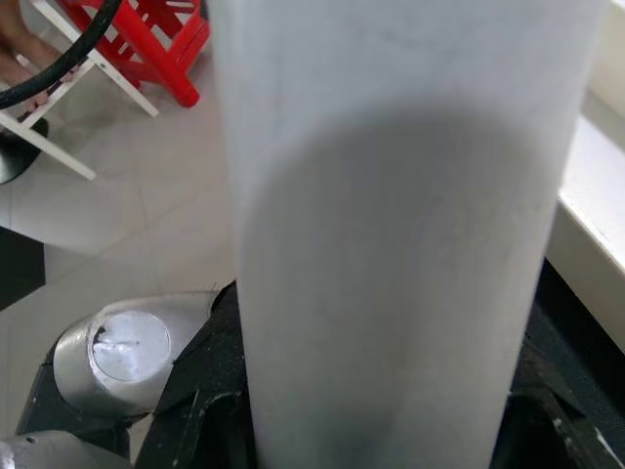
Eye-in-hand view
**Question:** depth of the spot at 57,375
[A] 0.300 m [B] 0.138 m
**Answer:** A

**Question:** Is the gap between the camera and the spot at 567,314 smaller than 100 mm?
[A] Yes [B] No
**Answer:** B

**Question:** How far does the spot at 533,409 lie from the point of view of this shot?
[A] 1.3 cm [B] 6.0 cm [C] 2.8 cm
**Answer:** B

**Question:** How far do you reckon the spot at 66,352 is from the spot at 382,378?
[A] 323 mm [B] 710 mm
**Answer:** A

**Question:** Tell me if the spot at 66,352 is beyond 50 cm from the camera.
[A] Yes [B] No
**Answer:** B

